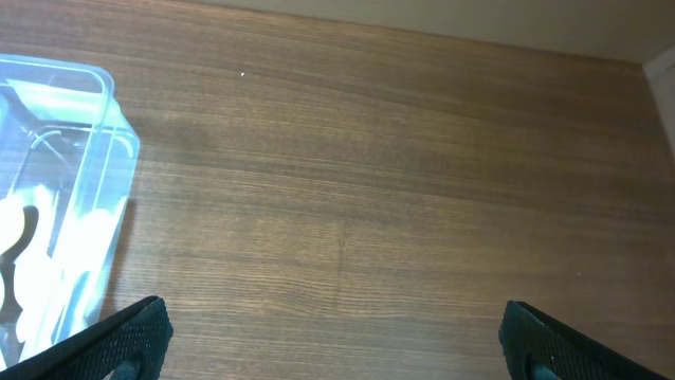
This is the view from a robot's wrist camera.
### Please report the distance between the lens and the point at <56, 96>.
roughly 31.9 cm

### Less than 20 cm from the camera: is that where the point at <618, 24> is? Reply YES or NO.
NO

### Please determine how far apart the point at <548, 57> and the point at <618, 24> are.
roughly 8.7 cm

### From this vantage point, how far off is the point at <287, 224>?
roughly 37.2 cm

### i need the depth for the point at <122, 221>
roughly 34.5 cm

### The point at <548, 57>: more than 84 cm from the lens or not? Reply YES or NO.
NO

